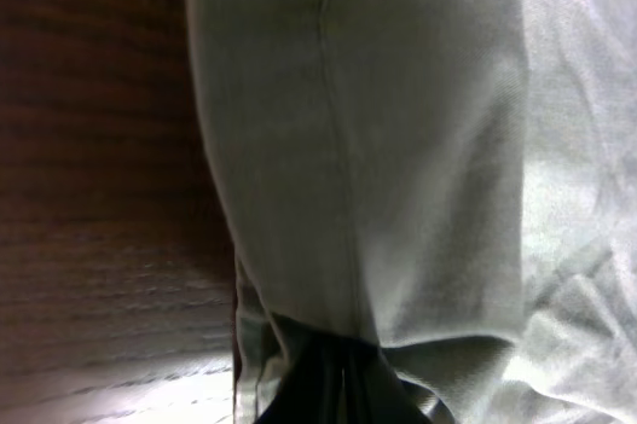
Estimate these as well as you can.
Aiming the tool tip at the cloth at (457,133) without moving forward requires 27 millimeters to the right and 48 millimeters up.
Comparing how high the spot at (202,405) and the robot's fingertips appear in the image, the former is lower.
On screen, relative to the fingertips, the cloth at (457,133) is higher.
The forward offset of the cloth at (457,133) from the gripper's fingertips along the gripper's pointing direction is 16 millimeters.
